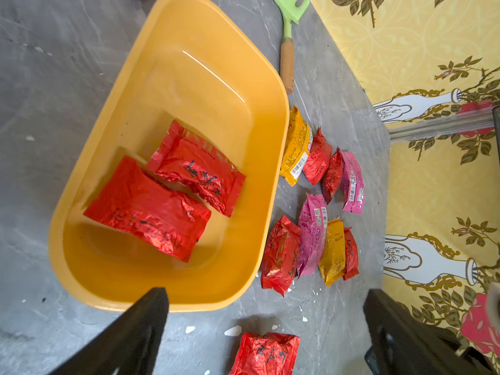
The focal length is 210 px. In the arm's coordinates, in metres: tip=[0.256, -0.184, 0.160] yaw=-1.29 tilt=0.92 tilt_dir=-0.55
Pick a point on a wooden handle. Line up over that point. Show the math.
Wooden handle: pixel (287, 51)
Going straight down, the gripper lands at: (164, 254)
Gap right in the picture ≈ 0.189 m
Gap up in the picture ≈ 0.275 m
Picture right, in the arm's axes = (cos(yaw), sin(yaw)) = (cos(-1.29), sin(-1.29)) = (0.277, -0.961)
Picture up, in the arm's axes = (-sin(yaw), cos(yaw)) = (0.961, 0.277)
Move = gap right * picture right + gap up * picture up = 0.189 * (0.277, -0.961) + 0.275 * (0.961, 0.277) = (0.317, -0.105) m
Goal = tip + move = (0.256, -0.184) + (0.317, -0.105) = (0.573, -0.289) m
Distance to move = sqrt(0.317^2 + (-0.105)^2) = 0.334 m
Lined up already (within 0.02 m)? 0.334 >= 0.02, so no
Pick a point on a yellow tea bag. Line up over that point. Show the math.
Yellow tea bag: pixel (299, 138)
Going straight down, the gripper lands at: (164, 254)
Gap right in the picture ≈ 0.189 m
Gap up in the picture ≈ 0.133 m
Picture right, in the arm's axes = (cos(yaw), sin(yaw)) = (cos(-1.29), sin(-1.29)) = (0.277, -0.961)
Picture up, in the arm's axes = (-sin(yaw), cos(yaw)) = (0.961, 0.277)
Move = gap right * picture right + gap up * picture up = 0.189 * (0.277, -0.961) + 0.133 * (0.961, 0.277) = (0.180, -0.145) m
Goal = tip + move = (0.256, -0.184) + (0.180, -0.145) = (0.436, -0.329) m
Distance to move = sqrt(0.180^2 + (-0.145)^2) = 0.231 m
Lined up already (within 0.02 m)? 0.231 >= 0.02, so no
